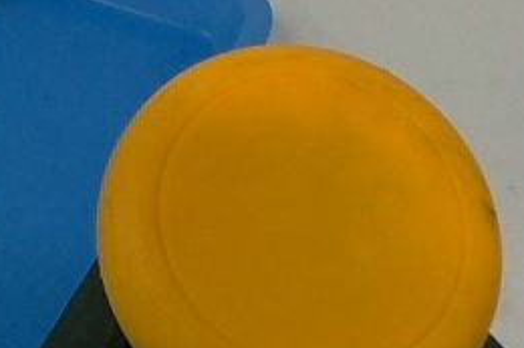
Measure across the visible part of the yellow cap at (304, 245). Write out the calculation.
Actual size ≈ 3.6 cm
Endpoints: (99, 245), (498, 245)
Apparent size = 498 - 99 = 399 px
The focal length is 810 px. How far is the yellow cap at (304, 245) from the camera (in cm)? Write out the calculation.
Depth = focal length * actual size / apparent size = 810 * 3.6 / 399 = 7.3 cm
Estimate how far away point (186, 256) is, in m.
0.069
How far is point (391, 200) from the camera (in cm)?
7.2
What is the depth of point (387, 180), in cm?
7.3
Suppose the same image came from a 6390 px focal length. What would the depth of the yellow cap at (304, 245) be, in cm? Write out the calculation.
Depth = focal length * actual size / apparent size = 6390 * 3.6 / 399 = 57.7 cm
